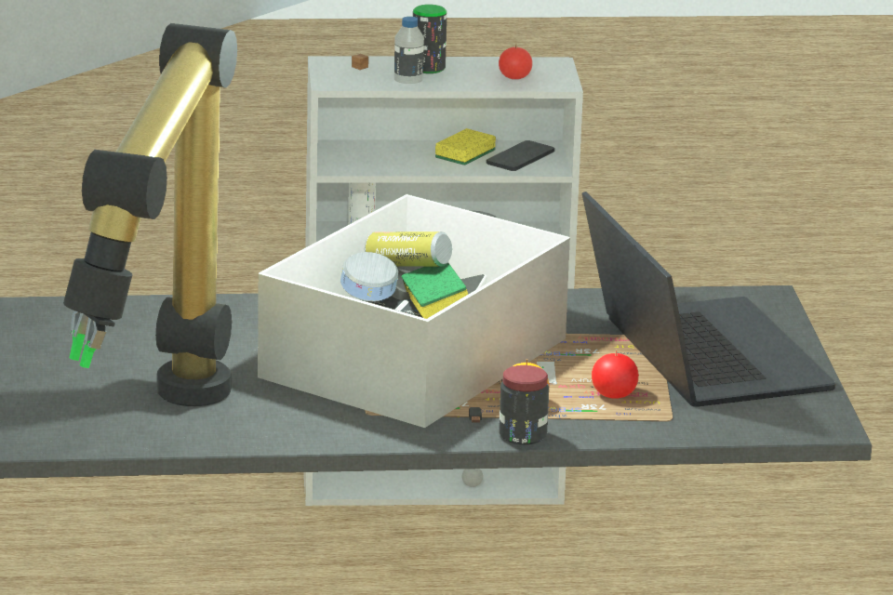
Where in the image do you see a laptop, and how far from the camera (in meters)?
[714, 330], 5.429 meters

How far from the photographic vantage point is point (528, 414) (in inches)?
198.11

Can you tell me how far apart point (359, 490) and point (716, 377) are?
1.858 metres

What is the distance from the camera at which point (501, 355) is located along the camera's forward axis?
524.6cm

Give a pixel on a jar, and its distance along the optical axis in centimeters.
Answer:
(524, 404), 502.6 centimeters

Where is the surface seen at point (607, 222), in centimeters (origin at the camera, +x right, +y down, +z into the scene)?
(24.5, -11.4, 530.2)

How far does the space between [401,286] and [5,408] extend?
64.7cm

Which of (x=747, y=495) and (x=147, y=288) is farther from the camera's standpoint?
(x=147, y=288)

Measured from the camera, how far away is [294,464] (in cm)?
500.9

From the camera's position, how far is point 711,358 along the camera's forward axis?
209.77 inches

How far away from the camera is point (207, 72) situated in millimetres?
4938

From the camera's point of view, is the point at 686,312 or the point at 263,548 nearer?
the point at 686,312

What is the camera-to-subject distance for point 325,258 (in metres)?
5.318

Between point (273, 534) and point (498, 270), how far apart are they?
1.562 metres

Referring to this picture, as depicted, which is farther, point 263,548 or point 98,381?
point 263,548

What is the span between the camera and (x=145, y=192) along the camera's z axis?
458.7 cm

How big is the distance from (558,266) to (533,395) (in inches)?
14.42

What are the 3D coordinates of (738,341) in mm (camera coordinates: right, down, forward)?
(451, 68, 5392)

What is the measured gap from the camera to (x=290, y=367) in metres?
5.202
